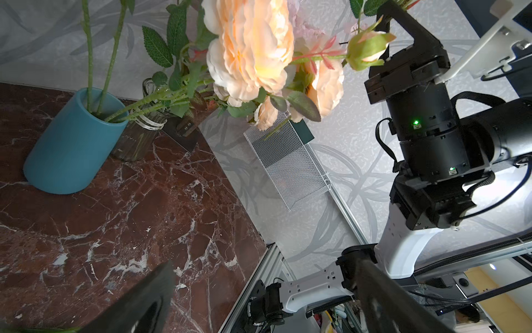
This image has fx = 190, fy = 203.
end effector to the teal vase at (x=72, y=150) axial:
22.4 cm
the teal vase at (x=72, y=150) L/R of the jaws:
left
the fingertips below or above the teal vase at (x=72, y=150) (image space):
below
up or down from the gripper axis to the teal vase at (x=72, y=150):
down
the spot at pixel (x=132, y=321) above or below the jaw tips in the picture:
below
